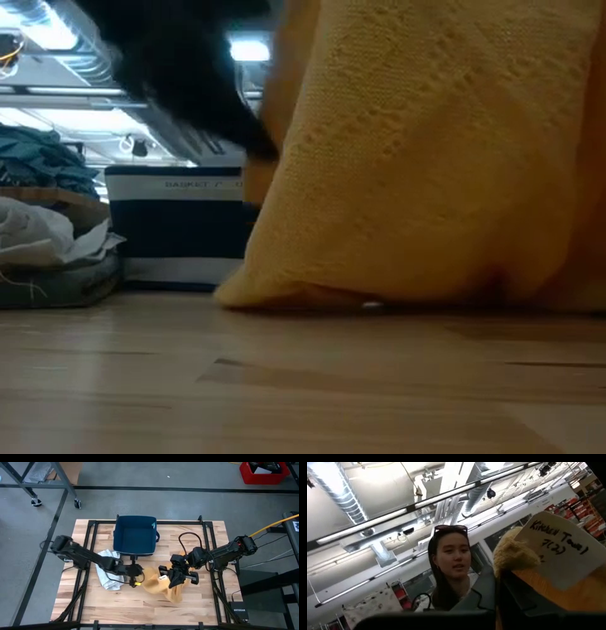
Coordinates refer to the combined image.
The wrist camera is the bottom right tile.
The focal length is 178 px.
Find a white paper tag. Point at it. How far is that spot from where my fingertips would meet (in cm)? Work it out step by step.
Where the fingertips would meet: pixel (496, 573), depth ~ 10.9 cm
White paper tag: pixel (562, 554), depth ~ 10.6 cm
Forward = object depth - fingertip depth = 10.6 - 10.9 = -0.3 cm
Right of the fingertips ~ 3.9 cm
Down from the fingertips ~ -1.2 cm
Distance = sqrt(forward**2 + right**2 + down**2) = sqrt((-0.3)**2 + 3.9**2 + (-1.2)**2) = 4.1 cm
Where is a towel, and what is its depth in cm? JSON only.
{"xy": [511, 557], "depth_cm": 9.6}
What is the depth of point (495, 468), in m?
3.215
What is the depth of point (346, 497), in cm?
199.1
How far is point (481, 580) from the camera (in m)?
0.080
